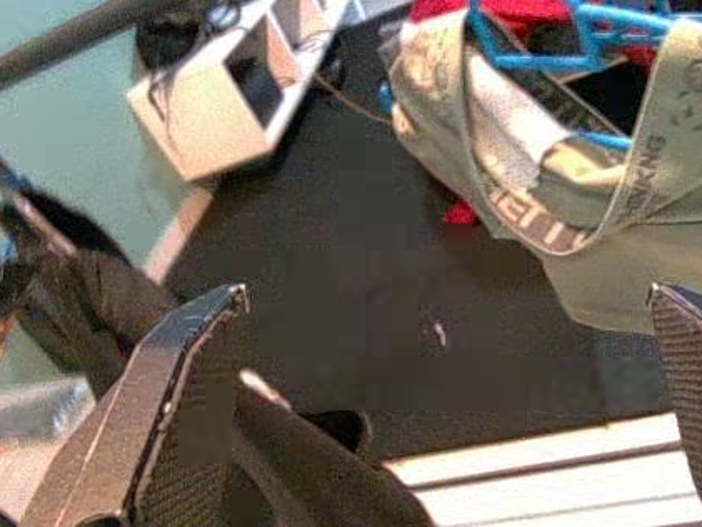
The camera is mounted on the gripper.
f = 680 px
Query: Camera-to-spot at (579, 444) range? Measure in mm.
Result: 1001 mm.
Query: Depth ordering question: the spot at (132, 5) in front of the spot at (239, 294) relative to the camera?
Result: Nope.
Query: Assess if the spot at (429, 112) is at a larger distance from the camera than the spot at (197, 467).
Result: Yep.
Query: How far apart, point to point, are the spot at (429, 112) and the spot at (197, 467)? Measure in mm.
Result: 306 mm.
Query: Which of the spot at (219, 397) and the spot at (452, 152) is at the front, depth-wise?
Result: The spot at (219, 397).
